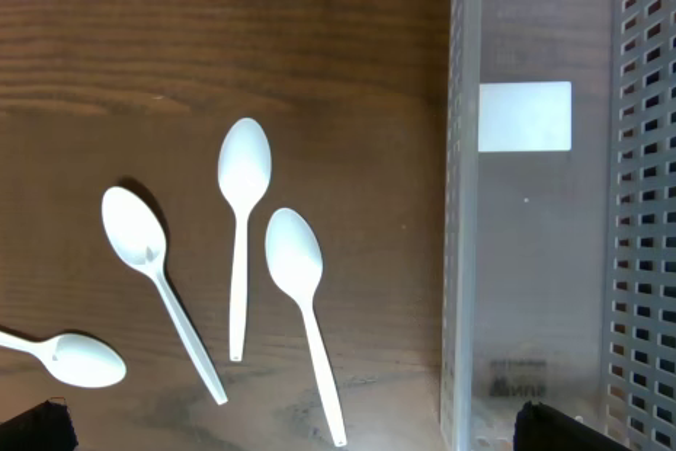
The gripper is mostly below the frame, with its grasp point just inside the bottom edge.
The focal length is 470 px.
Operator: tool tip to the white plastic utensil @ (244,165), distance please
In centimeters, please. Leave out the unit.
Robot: 25.1
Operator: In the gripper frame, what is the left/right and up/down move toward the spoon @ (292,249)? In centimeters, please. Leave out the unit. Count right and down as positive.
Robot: [0.3, 6.3]
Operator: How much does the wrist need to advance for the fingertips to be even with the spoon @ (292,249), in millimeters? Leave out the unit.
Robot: 225
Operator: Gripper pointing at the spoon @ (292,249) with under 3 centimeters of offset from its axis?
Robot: no
